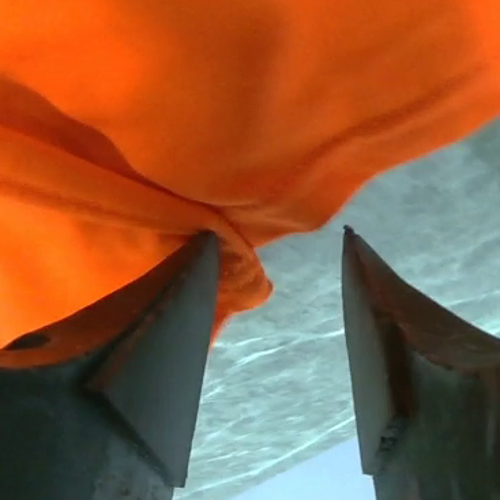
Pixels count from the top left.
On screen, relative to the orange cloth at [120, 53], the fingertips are lower.
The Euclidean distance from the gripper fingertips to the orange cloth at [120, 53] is 7cm.
